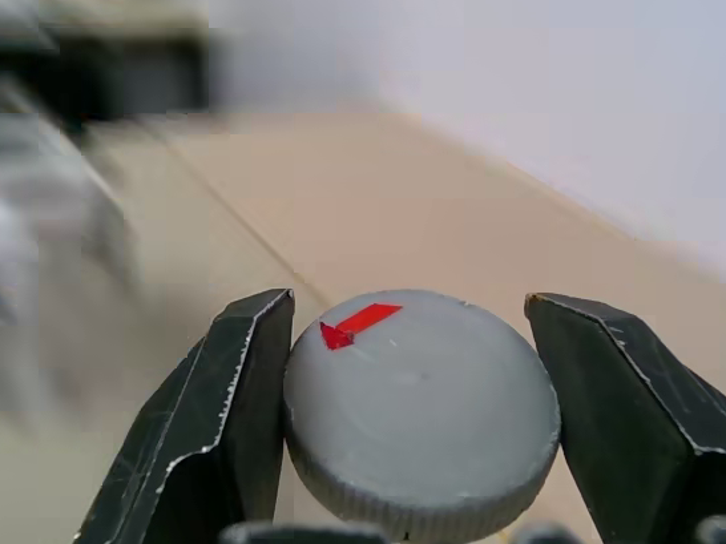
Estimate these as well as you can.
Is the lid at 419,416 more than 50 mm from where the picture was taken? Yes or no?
yes
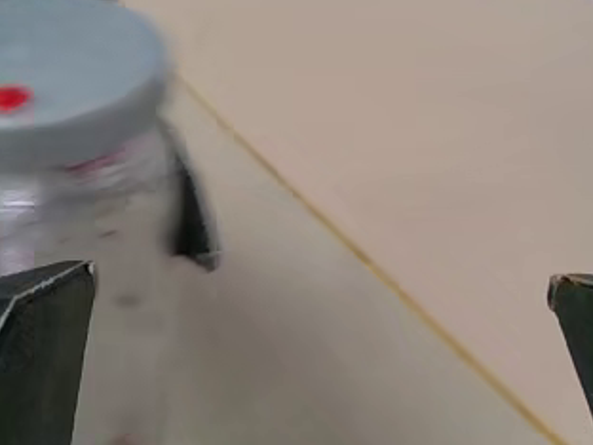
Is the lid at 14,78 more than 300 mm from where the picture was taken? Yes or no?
no
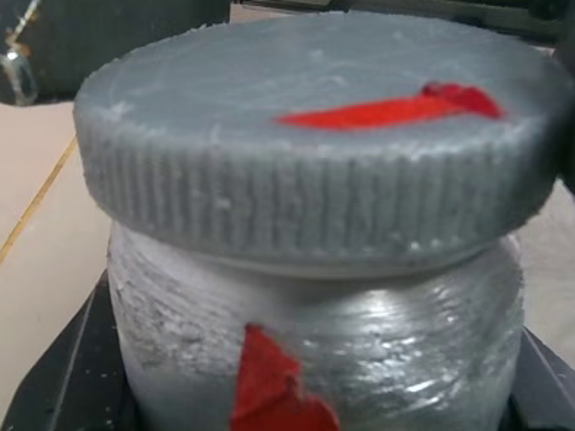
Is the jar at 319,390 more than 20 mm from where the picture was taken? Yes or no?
yes
